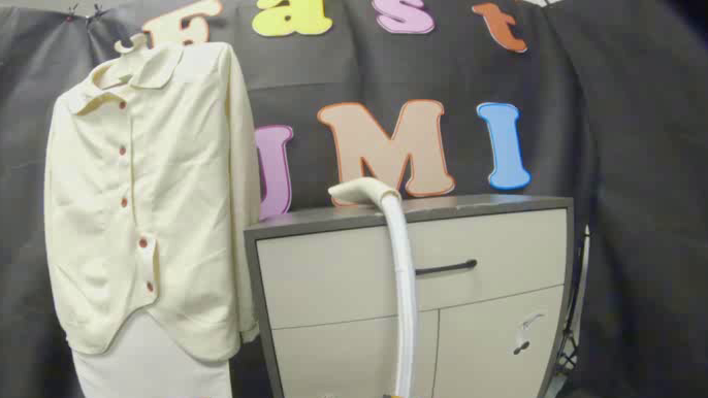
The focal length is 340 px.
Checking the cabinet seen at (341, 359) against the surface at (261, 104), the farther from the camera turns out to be the surface at (261, 104).
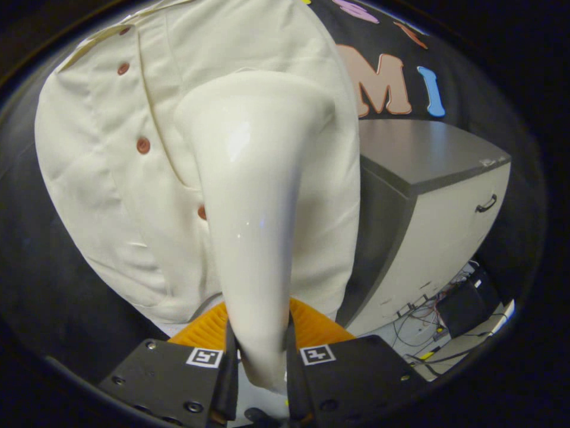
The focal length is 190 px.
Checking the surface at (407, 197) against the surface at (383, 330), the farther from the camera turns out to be the surface at (383, 330).
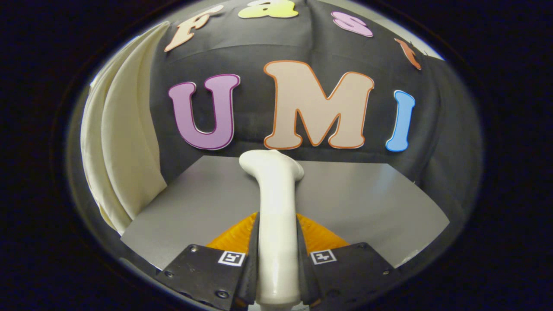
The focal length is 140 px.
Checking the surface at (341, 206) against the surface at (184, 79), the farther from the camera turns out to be the surface at (184, 79).
